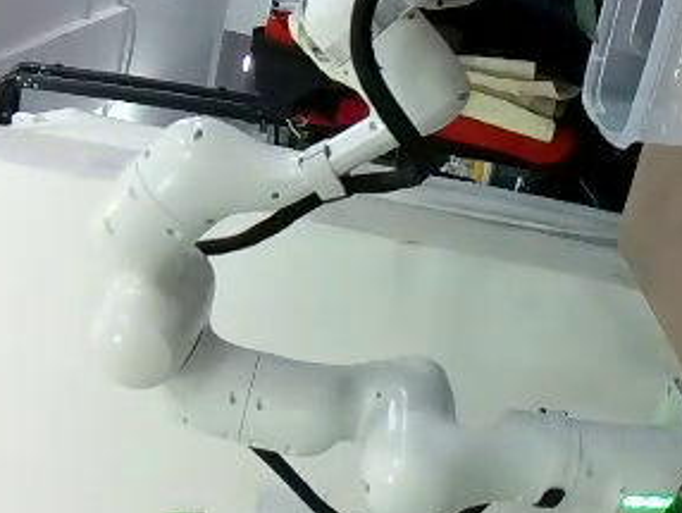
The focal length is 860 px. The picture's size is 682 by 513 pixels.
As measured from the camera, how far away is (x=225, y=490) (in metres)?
2.34

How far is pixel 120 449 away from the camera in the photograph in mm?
2321

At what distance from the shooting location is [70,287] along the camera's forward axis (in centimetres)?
214.3

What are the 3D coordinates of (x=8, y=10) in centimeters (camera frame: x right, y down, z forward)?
(-124.0, -90.2, 294.2)

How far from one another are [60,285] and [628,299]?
4.699 feet

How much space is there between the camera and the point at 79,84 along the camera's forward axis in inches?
89.22

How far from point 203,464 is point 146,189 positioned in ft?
5.41

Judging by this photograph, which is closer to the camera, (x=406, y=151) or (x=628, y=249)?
(x=406, y=151)

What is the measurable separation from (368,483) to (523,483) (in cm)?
17.9

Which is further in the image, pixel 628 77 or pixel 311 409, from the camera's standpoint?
pixel 311 409

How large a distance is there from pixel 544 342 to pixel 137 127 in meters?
1.29

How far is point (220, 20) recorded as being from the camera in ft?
20.19

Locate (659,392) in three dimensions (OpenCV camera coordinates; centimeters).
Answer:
(82.4, 35.4, 211.3)

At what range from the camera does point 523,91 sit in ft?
6.58

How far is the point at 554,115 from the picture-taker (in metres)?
2.04

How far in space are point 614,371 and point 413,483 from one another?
1347 millimetres

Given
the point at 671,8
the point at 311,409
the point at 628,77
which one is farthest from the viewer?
the point at 311,409

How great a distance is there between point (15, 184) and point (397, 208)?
967 millimetres

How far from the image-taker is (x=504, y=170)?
2530 mm

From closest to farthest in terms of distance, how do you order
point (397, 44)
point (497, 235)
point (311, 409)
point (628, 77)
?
1. point (397, 44)
2. point (628, 77)
3. point (311, 409)
4. point (497, 235)

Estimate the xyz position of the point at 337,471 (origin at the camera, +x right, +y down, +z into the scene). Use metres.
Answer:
(-0.015, 0.557, 2.193)

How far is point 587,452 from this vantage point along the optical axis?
943 mm

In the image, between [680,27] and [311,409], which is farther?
[311,409]
